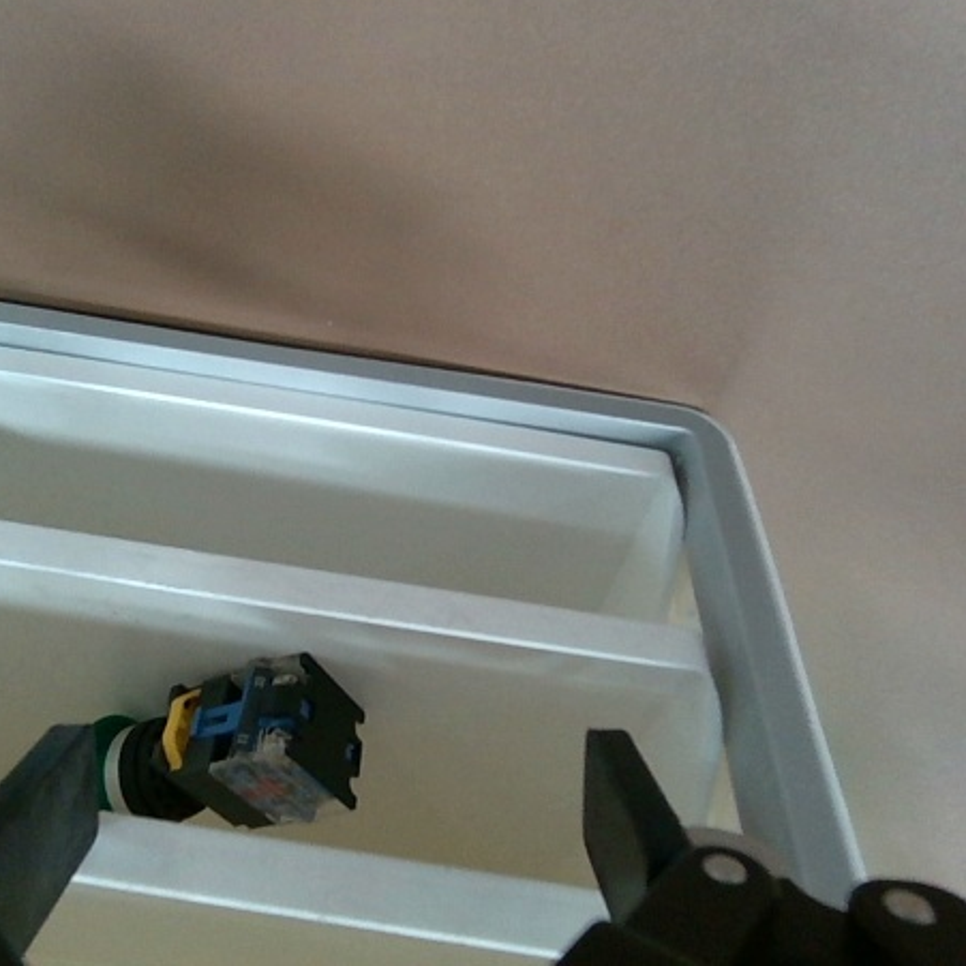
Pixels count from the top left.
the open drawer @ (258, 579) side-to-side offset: 2.2 cm to the left
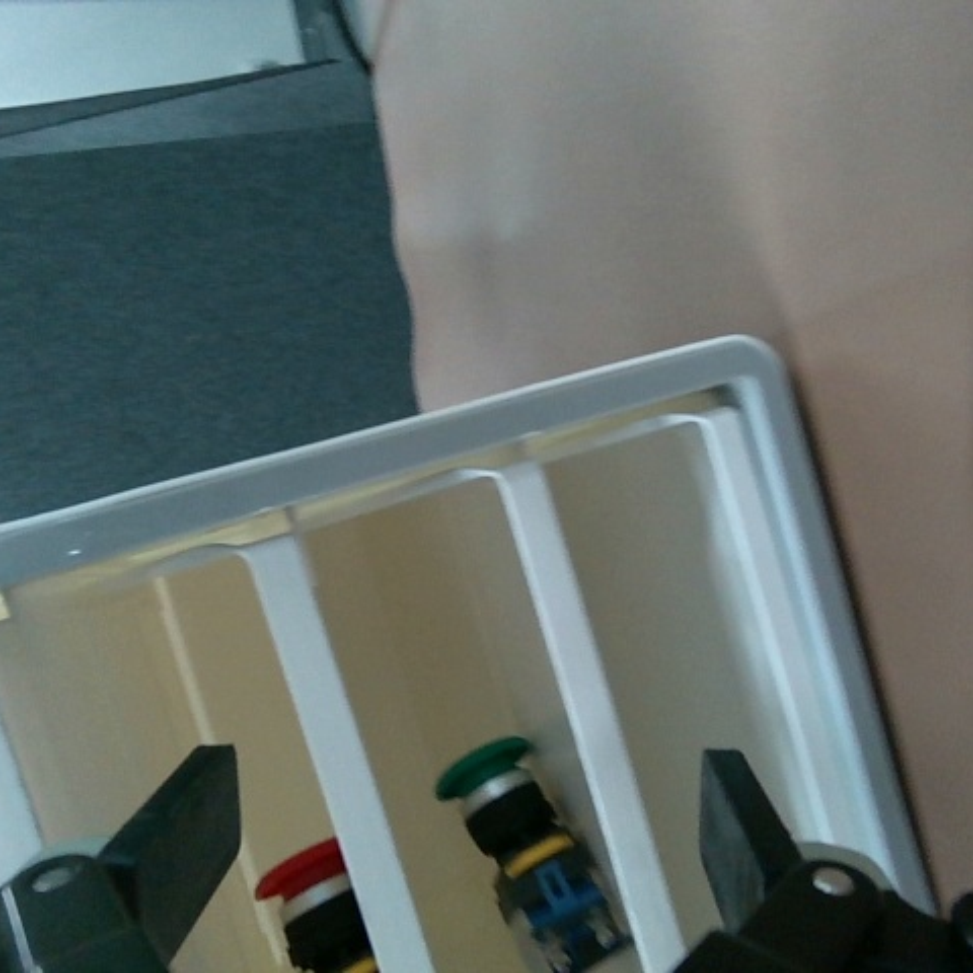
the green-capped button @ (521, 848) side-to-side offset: 1.1 cm to the right
